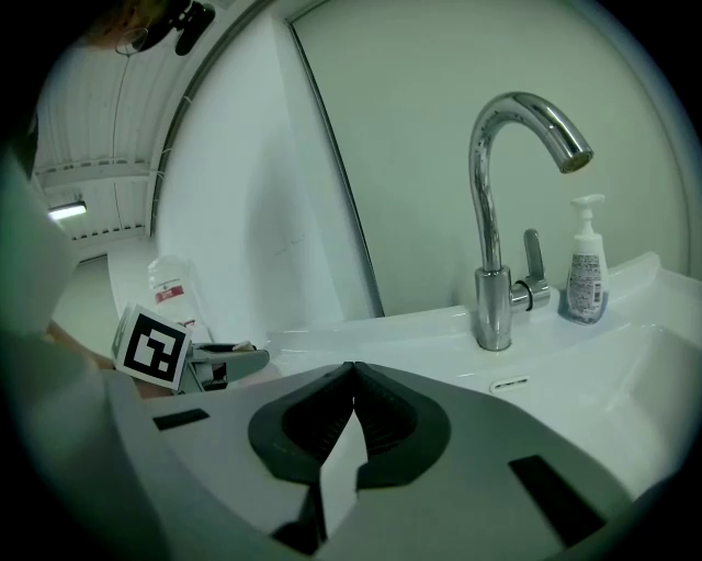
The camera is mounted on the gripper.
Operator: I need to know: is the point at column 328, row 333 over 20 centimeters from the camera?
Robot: yes
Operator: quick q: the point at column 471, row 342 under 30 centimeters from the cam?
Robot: yes
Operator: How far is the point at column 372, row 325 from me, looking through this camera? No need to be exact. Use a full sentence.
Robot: The point at column 372, row 325 has a depth from the camera of 31 centimeters.
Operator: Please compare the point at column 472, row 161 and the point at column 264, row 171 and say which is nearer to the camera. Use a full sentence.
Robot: Comparing the point at column 472, row 161 and the point at column 264, row 171, the smaller distance from the camera belongs to the point at column 472, row 161.
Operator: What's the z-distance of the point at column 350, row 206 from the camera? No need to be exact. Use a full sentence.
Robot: Judging by eye, the point at column 350, row 206 is 44 centimeters from the camera.
